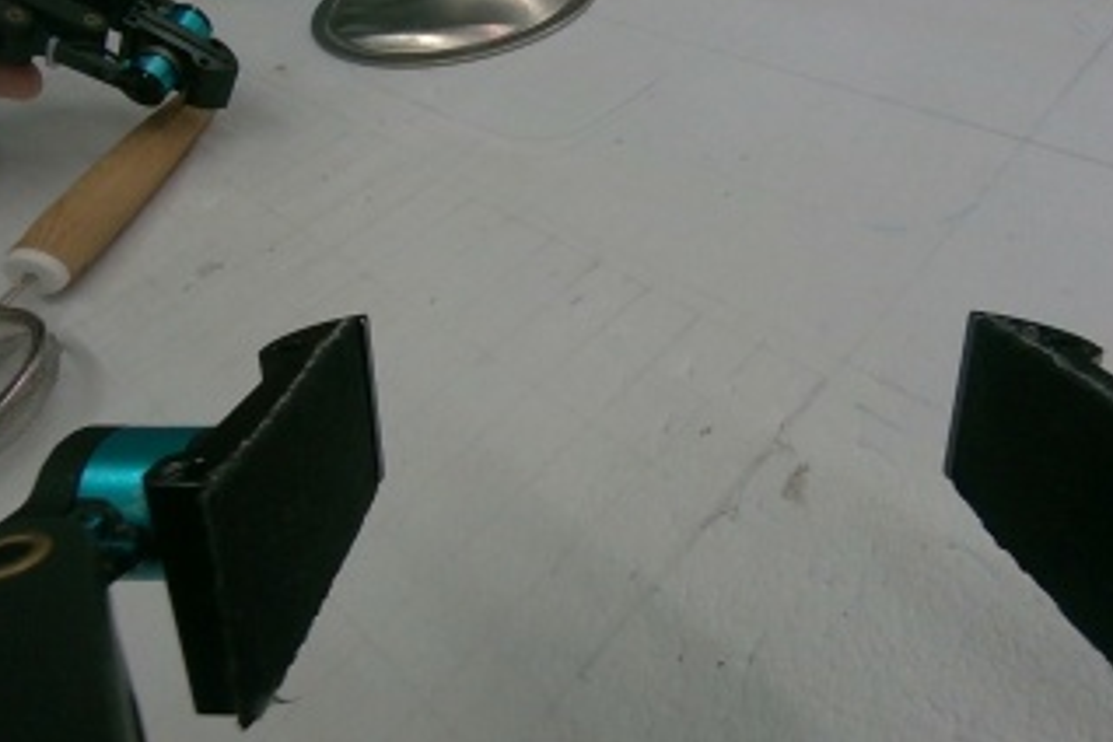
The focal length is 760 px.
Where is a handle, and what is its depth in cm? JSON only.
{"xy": [75, 229], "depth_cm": 25.5}
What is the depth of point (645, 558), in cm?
16.4
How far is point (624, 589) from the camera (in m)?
0.160
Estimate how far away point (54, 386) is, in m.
0.222
